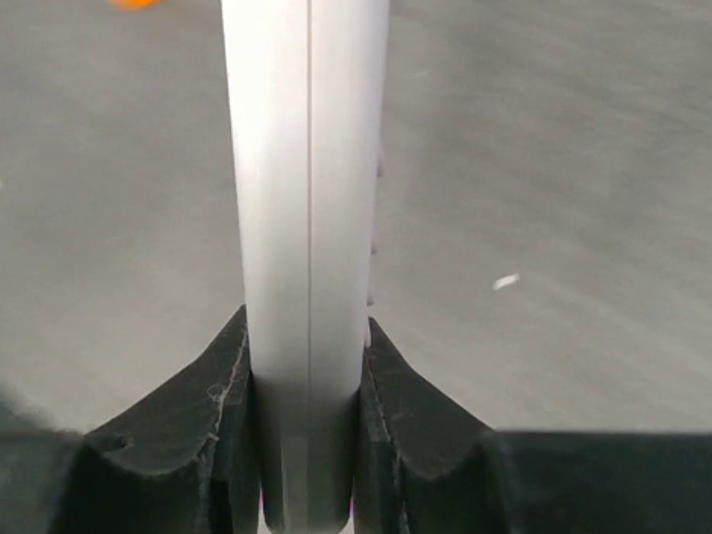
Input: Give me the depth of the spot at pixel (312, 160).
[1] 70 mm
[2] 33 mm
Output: 1
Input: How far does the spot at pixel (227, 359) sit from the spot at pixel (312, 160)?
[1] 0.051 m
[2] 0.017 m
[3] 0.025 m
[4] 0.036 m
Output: 1
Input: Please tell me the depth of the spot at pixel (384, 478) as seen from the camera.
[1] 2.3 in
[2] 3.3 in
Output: 2
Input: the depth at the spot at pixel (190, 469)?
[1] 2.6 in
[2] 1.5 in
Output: 1
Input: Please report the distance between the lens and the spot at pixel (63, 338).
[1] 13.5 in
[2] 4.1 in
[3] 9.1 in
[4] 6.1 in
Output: 1
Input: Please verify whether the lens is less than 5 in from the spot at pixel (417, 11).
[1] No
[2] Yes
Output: 1
